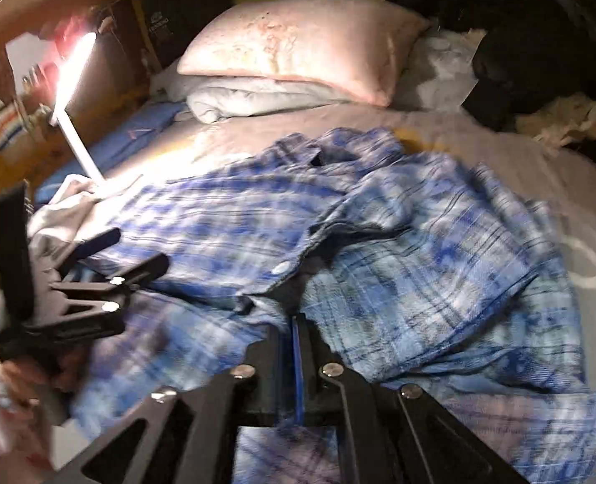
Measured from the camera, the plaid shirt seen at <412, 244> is 15.6 cm away.
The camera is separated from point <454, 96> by 41.8 cm.
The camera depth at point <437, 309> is 11.8 cm.
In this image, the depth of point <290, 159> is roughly 34.1 cm.
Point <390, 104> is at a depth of 45.2 cm.
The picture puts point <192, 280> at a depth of 18.8 cm.
